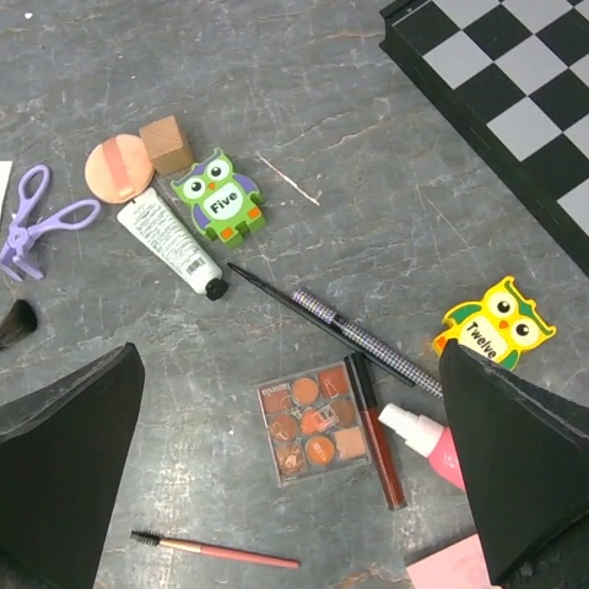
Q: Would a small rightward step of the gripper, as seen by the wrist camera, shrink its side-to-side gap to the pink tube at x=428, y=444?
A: Yes.
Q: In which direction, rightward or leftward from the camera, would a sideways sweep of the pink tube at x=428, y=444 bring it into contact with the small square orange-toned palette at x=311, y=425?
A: Leftward.
